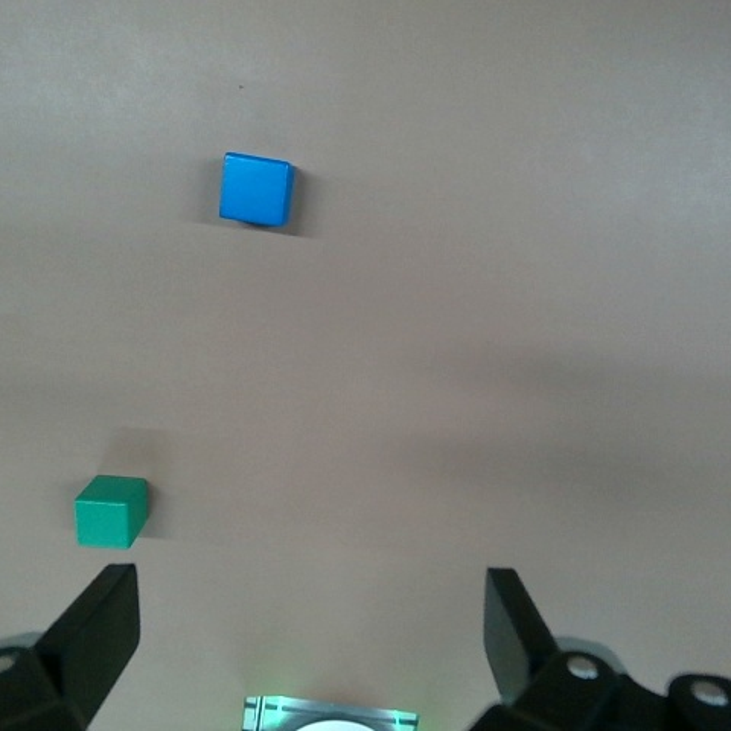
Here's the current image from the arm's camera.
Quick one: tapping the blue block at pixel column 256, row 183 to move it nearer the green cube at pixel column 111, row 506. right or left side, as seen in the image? right
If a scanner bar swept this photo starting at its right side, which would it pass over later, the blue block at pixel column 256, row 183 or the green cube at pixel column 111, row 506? the green cube
